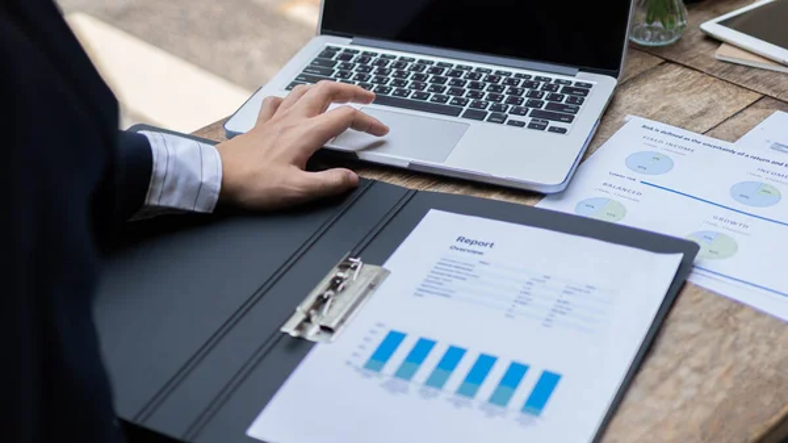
The depth of the metal clip on clipboard at (x=335, y=300) is 117 cm.
The range from the camera to the laptop keyboard at (x=455, y=88) is 145 cm.
The photo places the document with pie chart at (x=694, y=204) at a depth of 128 cm.
The depth of the white shirt cuff at (x=181, y=175) is 127 cm.
The camera depth at point (x=595, y=136) is 140 cm.
The estimated distance from the white shirt cuff at (x=181, y=175) to the laptop keyboard at (x=455, y=88) is 33 cm.
From the metal clip on clipboard at (x=335, y=300) to the document with pie chart at (x=694, y=204) it is 36 cm.
The camera's distance to point (x=264, y=205) comes out to 128 cm.
